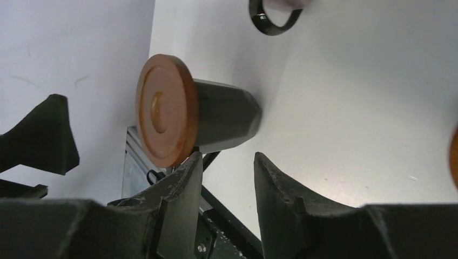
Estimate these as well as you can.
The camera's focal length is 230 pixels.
Question: Is the brown disc near (167, 102) leftward or rightward of the gripper?
Answer: Left.

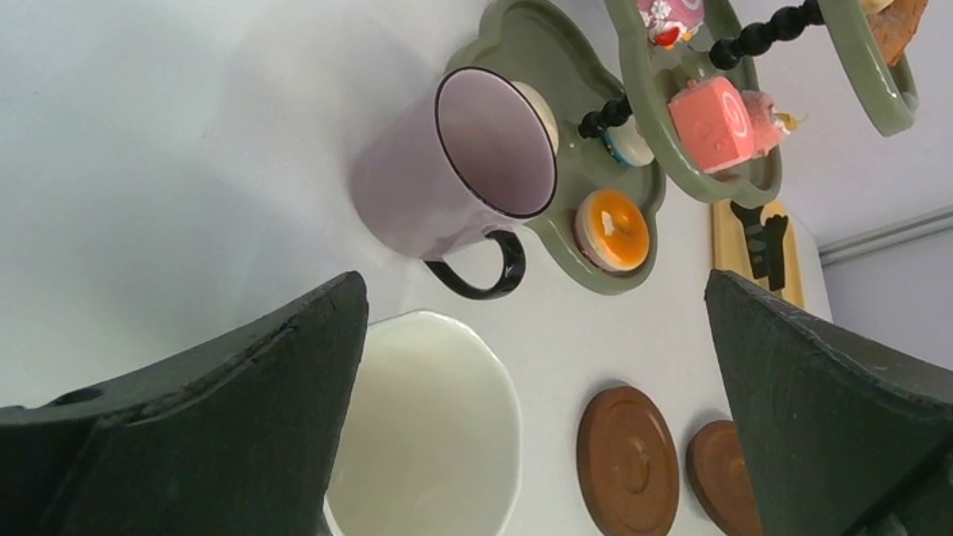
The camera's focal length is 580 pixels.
Question: Is the brown disc near (625, 447) leftward or rightward of the gripper?
Answer: Right.

